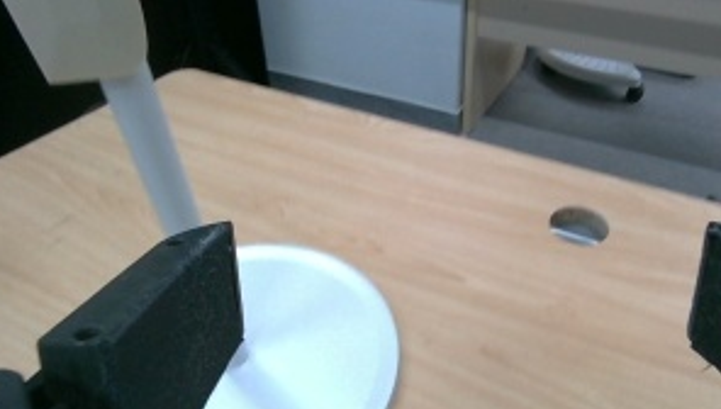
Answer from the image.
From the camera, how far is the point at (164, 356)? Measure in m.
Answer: around 0.07m
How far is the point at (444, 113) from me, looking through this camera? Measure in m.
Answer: around 1.68m
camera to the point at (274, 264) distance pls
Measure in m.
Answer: around 0.41m
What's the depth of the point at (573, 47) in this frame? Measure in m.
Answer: around 1.38m
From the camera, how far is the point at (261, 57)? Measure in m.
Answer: around 1.86m
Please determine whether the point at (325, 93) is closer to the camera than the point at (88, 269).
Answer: no
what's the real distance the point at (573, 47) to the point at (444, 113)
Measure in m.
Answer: around 0.45m
